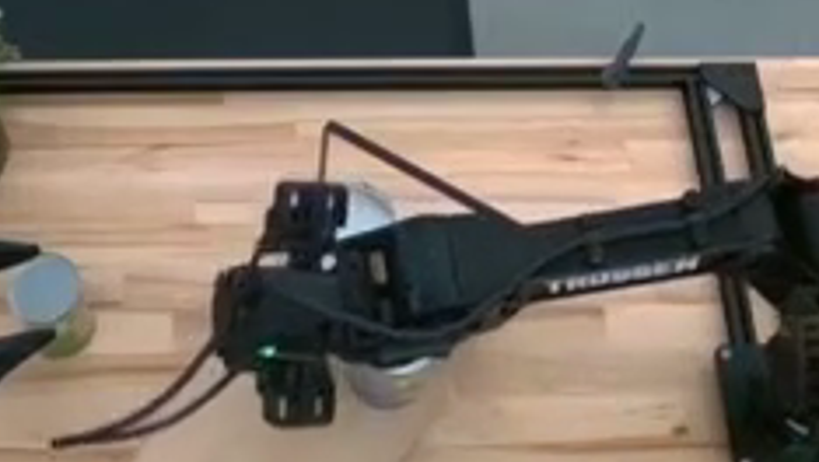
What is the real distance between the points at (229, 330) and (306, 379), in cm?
13.7
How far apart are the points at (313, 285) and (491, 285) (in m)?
0.11
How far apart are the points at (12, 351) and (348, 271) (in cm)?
29.3
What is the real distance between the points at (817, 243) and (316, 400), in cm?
35.4
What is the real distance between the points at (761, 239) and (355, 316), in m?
0.24
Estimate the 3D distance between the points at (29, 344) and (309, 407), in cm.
21.9
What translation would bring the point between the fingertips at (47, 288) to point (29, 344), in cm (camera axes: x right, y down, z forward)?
-0.7, 4.1, -3.3
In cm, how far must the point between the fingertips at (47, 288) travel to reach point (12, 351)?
6.3
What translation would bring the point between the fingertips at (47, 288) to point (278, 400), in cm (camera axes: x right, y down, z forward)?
18.3, 7.9, -7.0
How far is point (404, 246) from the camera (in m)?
0.68
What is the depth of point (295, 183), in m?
0.81
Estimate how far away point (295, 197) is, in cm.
80.5
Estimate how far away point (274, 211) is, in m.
0.81
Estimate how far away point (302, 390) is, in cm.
81.9
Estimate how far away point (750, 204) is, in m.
0.65
